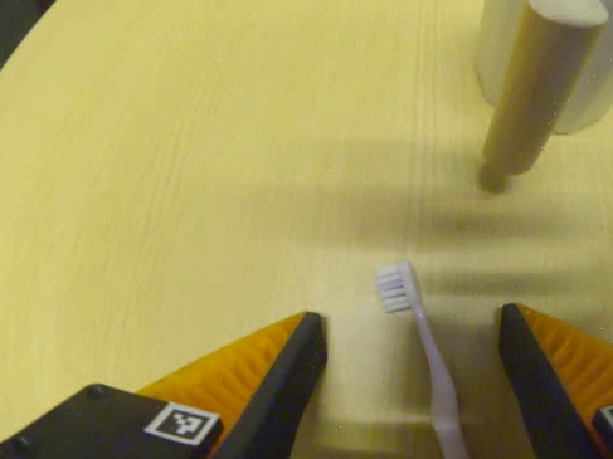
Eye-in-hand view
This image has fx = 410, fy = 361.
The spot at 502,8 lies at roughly 12.5 centimetres from the camera.
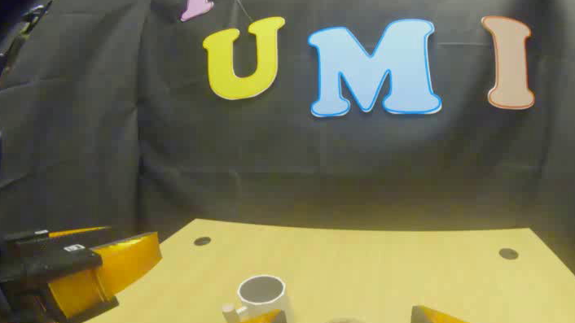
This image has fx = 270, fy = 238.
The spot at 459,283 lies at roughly 35.7 centimetres from the camera.
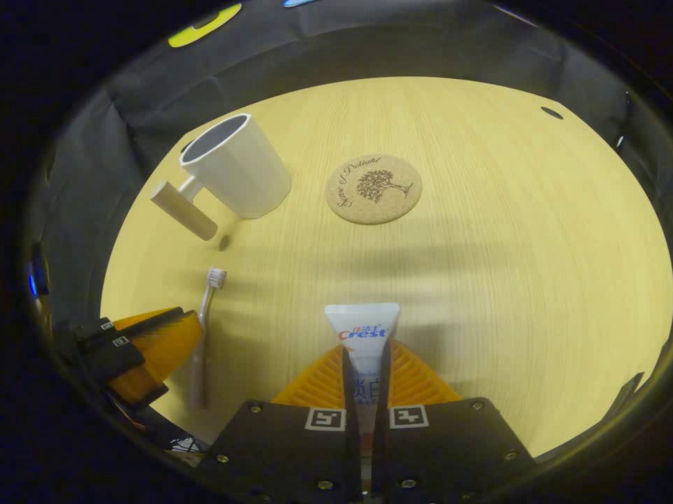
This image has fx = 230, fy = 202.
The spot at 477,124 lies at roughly 20.5 centimetres from the camera.
